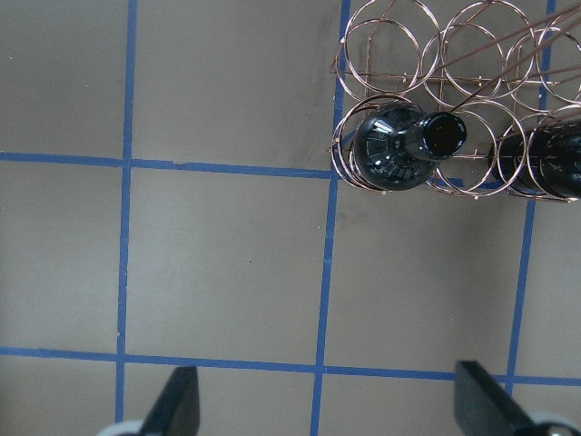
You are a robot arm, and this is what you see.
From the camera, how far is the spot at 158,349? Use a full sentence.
The camera sees the spot at 158,349 at a depth of 20.4 inches.
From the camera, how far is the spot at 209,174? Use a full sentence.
The camera sees the spot at 209,174 at a depth of 19.6 inches.
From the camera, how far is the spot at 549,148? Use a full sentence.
The camera sees the spot at 549,148 at a depth of 14.6 inches.
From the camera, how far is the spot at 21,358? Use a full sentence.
The camera sees the spot at 21,358 at a depth of 20.4 inches.
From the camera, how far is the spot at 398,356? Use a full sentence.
The camera sees the spot at 398,356 at a depth of 20.5 inches.
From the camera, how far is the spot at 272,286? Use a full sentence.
The camera sees the spot at 272,286 at a depth of 20.2 inches.
